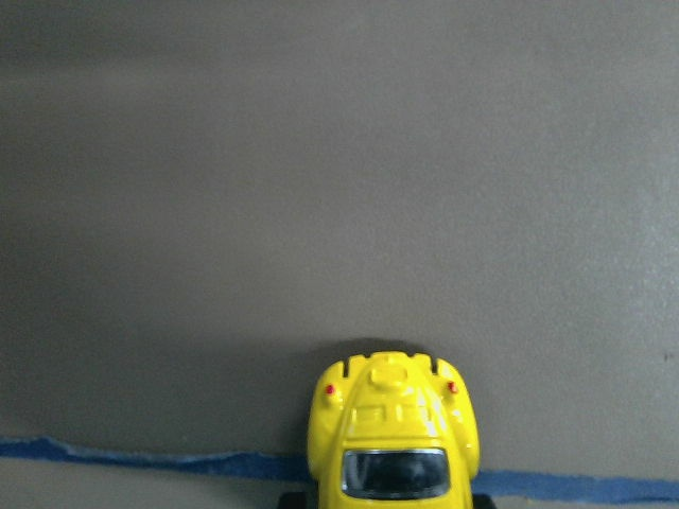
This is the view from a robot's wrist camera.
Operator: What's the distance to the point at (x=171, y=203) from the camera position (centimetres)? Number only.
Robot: 15.1
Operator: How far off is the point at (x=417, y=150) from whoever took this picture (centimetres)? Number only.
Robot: 14.3
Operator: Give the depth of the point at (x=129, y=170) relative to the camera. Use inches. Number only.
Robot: 5.9
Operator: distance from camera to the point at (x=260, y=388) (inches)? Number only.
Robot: 6.3
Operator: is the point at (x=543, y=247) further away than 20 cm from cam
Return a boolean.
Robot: false
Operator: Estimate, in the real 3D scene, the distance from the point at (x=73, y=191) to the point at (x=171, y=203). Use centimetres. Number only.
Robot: 3.1
